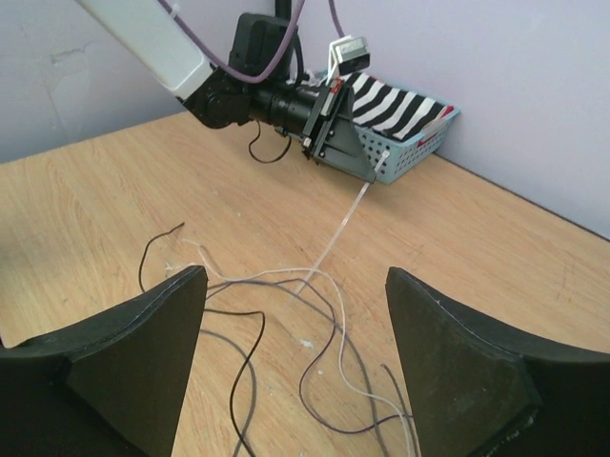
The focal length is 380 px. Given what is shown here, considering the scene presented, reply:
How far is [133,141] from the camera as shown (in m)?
0.70

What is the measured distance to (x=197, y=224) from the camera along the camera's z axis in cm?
53.7

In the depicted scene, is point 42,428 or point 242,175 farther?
point 242,175

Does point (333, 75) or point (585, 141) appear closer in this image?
point (333, 75)

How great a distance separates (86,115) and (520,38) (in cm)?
77.7

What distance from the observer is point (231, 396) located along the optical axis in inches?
13.87

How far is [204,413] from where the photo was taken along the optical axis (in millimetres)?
346

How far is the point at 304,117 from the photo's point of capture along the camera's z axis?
0.47 metres

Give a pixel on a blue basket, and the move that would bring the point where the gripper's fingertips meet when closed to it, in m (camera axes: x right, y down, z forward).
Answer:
(419, 143), offset (0.189, -0.161, 0.461)

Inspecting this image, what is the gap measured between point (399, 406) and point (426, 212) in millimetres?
313

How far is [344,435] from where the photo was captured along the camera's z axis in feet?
1.11

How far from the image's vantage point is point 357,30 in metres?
0.77

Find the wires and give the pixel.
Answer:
(339, 228)

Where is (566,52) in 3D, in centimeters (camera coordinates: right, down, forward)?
(37.1, -25.5, 52.9)

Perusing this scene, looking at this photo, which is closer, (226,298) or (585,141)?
(226,298)

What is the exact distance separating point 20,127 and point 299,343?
64.6 cm

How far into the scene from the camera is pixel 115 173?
617mm

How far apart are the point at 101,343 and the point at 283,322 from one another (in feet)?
1.19

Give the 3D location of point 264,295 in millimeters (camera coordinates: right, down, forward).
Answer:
(-51, 78, 451)
